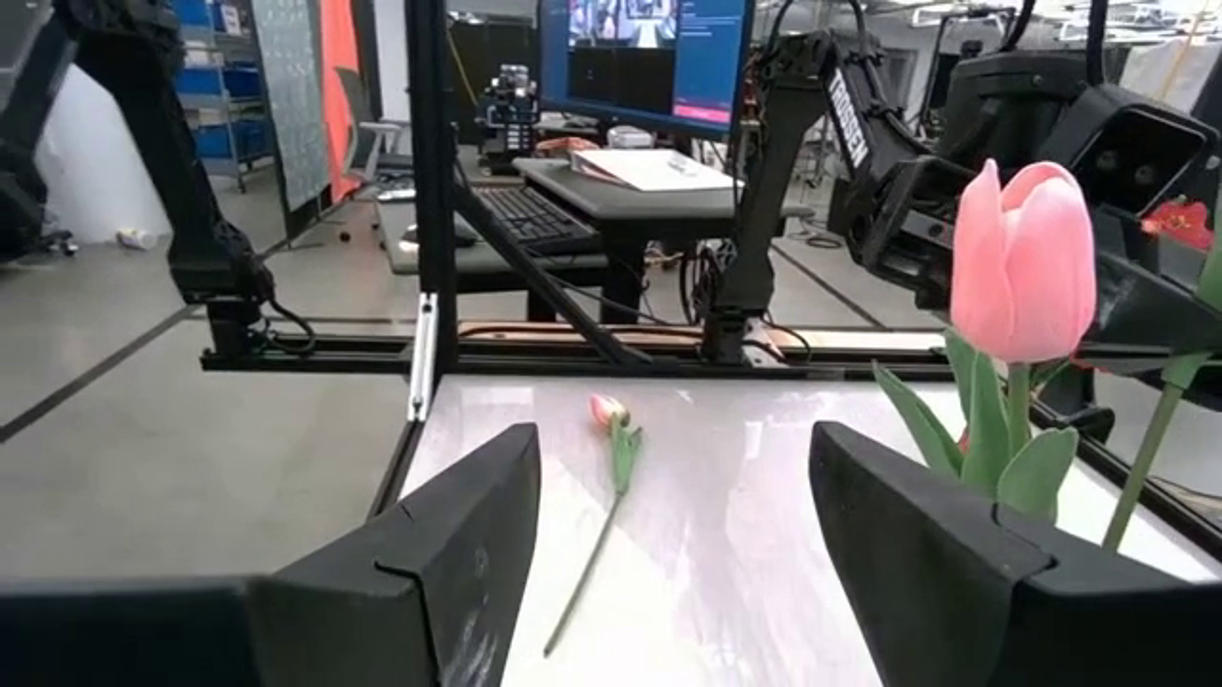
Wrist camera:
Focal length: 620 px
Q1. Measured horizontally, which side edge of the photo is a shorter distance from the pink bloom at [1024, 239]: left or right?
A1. right

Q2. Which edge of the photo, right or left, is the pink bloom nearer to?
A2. right

